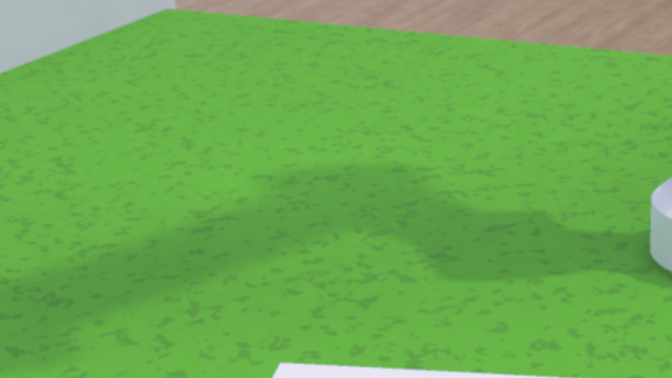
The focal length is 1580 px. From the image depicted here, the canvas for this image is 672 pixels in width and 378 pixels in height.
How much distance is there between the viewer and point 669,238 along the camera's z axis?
2.500 ft

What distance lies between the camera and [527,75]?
1.109m

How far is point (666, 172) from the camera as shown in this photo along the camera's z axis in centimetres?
90.9

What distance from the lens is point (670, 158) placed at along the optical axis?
36.68 inches

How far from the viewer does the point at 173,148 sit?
0.992 metres

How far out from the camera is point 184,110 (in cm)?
106.9

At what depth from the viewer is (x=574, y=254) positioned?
31.52 inches

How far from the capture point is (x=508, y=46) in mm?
1185

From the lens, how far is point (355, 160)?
954 mm
